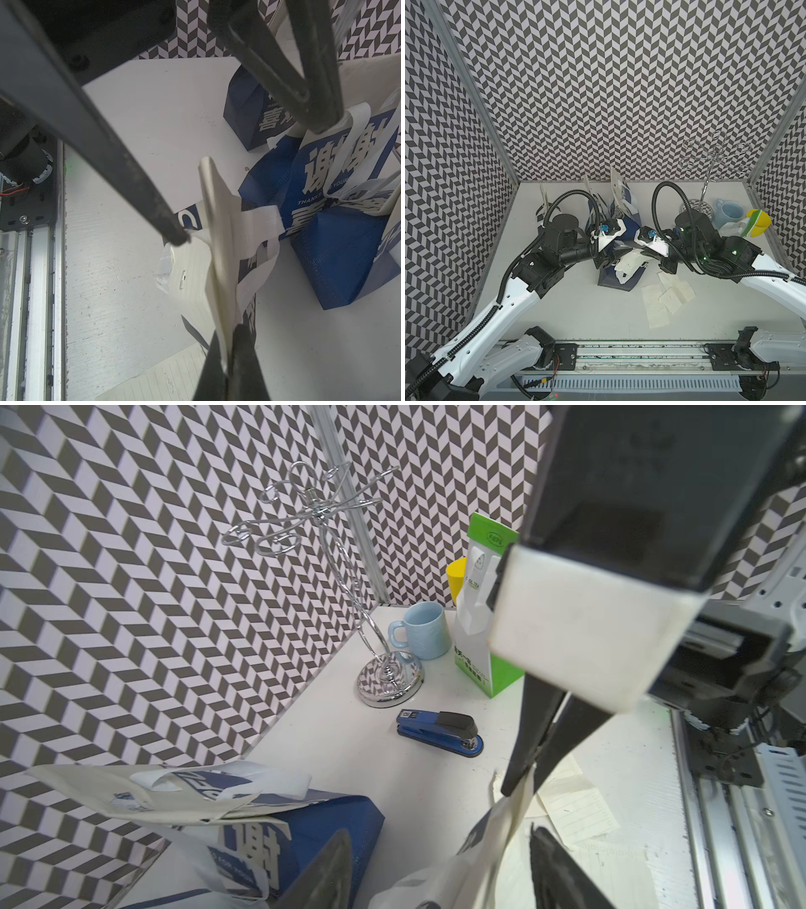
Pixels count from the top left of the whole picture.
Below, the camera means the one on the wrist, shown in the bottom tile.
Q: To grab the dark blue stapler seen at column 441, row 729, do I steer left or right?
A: Should be right.
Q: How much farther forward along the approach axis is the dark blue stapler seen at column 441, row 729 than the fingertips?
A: Something like 303 millimetres.
